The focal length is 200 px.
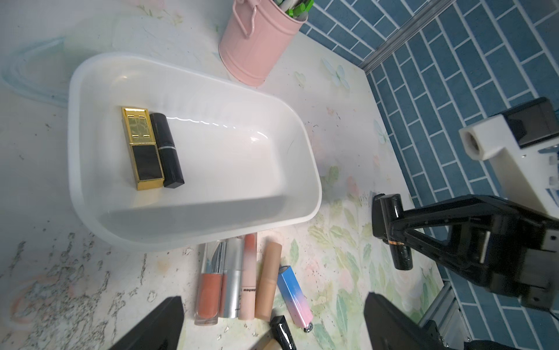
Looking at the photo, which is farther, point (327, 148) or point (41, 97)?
point (327, 148)

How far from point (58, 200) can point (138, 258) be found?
3.11 inches

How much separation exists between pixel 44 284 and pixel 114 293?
0.152ft

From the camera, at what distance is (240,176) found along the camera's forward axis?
0.898 ft

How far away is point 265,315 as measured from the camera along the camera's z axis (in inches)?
8.74

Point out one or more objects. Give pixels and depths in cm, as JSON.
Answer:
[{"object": "black case", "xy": [166, 153], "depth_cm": 20.3}, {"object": "gold case", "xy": [140, 148], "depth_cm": 19.0}]

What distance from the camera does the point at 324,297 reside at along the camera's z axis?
302 mm

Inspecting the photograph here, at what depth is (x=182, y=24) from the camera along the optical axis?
29.6 centimetres

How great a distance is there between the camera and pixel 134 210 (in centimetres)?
19.3

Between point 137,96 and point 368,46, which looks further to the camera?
point 368,46

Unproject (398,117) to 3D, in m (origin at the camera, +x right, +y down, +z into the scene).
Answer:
(0.429, -0.225, 0.670)

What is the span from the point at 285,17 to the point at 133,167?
24.7cm

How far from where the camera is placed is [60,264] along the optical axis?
15.7cm

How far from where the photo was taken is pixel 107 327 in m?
0.16

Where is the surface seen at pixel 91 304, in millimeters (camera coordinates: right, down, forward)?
(-149, 89, 160)

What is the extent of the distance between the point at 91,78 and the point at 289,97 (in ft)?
1.04

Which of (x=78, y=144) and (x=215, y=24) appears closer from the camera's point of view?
(x=78, y=144)

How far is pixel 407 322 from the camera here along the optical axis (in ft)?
0.23
